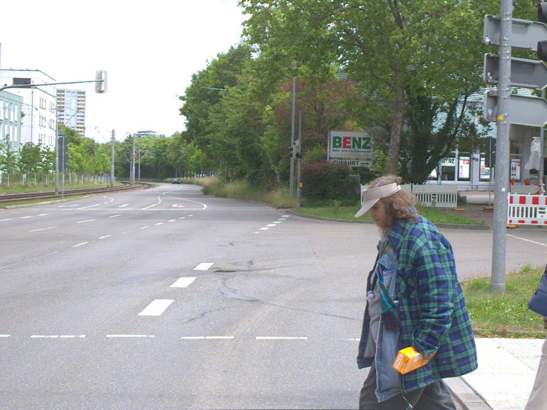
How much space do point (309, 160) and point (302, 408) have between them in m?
43.5

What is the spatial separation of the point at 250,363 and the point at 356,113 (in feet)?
142

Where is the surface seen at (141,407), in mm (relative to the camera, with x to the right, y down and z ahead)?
(-892, 1359, 7944)

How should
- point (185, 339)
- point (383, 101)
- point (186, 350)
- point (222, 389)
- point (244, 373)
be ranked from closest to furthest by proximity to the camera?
1. point (222, 389)
2. point (244, 373)
3. point (186, 350)
4. point (185, 339)
5. point (383, 101)

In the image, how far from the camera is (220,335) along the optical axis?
11.4 metres

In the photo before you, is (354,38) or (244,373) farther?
(354,38)

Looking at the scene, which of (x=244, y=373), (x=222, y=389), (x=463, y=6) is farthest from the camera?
(x=463, y=6)

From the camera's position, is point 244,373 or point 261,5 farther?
point 261,5

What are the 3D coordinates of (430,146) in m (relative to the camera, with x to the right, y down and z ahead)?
(7.20, -2.67, 53.60)

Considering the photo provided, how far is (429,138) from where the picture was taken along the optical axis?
53.6 metres

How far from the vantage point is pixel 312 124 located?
168 feet

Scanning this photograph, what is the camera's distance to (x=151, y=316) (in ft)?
41.7

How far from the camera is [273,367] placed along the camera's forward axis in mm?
9625

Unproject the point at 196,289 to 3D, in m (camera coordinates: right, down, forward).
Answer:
(-1.01, 1.11, 15.52)

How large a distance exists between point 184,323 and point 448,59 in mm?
30979

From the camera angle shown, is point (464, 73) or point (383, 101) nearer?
point (464, 73)

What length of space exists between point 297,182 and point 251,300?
1888 inches

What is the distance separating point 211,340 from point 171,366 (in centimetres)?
154

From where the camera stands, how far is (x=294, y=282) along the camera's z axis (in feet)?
55.3

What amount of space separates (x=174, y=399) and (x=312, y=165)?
4655 cm

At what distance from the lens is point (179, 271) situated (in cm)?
1821

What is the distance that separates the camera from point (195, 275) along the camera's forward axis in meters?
17.8

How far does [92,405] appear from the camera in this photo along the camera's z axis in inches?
314
